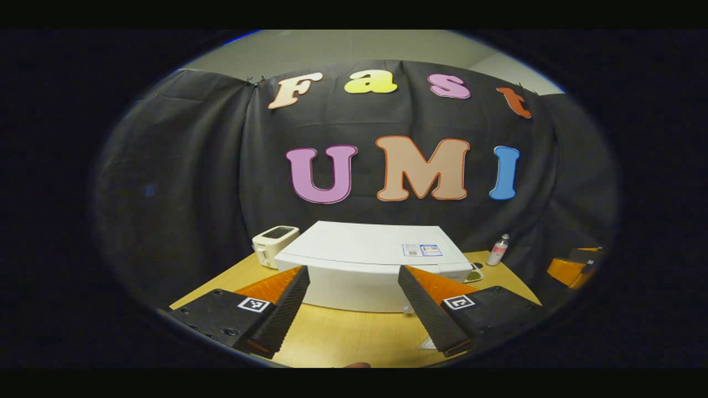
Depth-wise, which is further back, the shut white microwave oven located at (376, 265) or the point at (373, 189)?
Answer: The point at (373, 189)
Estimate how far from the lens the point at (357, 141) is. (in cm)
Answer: 63.5 cm
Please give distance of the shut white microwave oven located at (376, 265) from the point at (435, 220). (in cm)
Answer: 43.2 cm
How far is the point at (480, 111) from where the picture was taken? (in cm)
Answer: 47.3 cm
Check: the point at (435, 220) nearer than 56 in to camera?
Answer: Yep
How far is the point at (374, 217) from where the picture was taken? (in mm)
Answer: 674 mm
